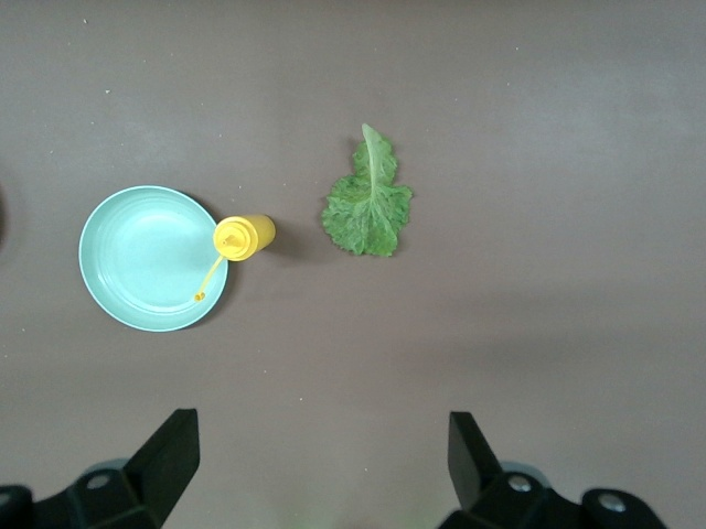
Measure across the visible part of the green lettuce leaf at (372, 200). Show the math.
Physical size ≈ 13.8 cm
Edge pixels: (348, 249), (394, 157)
Apparent size = √((394 - 348)² + (249 - 157)²) = 103 px
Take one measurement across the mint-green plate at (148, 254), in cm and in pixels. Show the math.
Physical size ≈ 19.9 cm
Edge pixels: (132, 187), (171, 330)
Apparent size = √((171 - 132)² + (330 - 187)²) = 148 px
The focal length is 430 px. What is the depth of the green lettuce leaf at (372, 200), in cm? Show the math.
Distance from the camera = focal length · physical size / apparent size = 430 · 13.8 / 103 = 57.6 cm
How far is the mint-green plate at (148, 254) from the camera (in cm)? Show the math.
Distance from the camera = focal length · physical size / apparent size = 430 · 19.9 / 148 = 57.8 cm
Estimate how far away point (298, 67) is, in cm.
56.0
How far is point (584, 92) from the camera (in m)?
0.572
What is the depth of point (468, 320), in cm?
61.9
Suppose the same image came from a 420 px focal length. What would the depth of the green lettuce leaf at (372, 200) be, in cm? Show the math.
Distance from the camera = focal length · physical size / apparent size = 420 · 13.8 / 103 = 56.3 cm
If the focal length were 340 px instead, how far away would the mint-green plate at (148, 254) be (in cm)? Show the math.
Distance from the camera = focal length · physical size / apparent size = 340 · 19.9 / 148 = 45.7 cm
